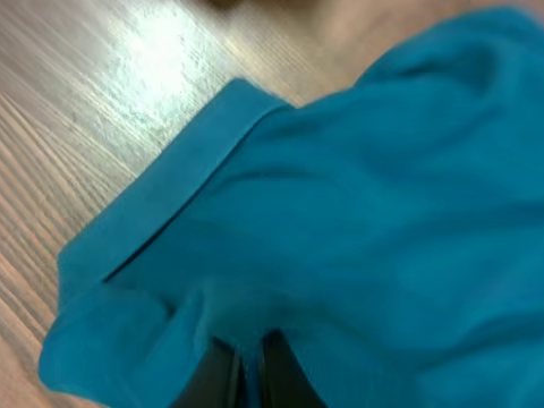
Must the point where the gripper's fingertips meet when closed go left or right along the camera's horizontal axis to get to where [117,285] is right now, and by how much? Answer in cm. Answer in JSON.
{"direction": "left", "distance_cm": 9.1}

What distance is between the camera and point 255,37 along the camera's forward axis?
0.803 ft

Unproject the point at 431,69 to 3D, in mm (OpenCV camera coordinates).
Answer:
(97, -82, 227)

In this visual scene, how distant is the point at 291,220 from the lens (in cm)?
23.5

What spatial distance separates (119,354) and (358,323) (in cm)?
15.1

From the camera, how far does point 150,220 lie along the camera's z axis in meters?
0.23

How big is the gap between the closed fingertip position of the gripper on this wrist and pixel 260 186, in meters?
0.14

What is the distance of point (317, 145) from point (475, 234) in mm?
119

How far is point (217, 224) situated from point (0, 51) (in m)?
0.18

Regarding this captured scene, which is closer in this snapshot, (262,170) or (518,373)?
(262,170)

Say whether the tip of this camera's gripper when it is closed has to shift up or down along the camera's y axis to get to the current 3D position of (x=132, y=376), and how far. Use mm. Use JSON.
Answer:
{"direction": "down", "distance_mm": 69}

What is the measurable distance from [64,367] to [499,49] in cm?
32.0

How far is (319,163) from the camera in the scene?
23.1 cm

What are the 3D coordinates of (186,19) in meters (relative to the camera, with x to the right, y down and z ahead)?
(-0.057, -0.122, 0.240)

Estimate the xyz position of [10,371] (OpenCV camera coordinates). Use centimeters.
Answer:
(-17.0, 10.9, 22.9)

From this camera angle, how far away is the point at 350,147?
232 mm

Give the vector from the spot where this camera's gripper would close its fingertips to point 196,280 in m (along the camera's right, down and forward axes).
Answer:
(-0.042, 0.014, 0.135)

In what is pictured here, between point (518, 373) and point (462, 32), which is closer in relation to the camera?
point (462, 32)

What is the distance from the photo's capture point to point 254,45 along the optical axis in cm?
24.5

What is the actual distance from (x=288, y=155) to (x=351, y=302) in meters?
0.10

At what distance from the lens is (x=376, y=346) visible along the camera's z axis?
9.56 inches

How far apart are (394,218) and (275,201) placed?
77 mm

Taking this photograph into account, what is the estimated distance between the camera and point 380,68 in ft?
0.77

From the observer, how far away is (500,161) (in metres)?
0.24
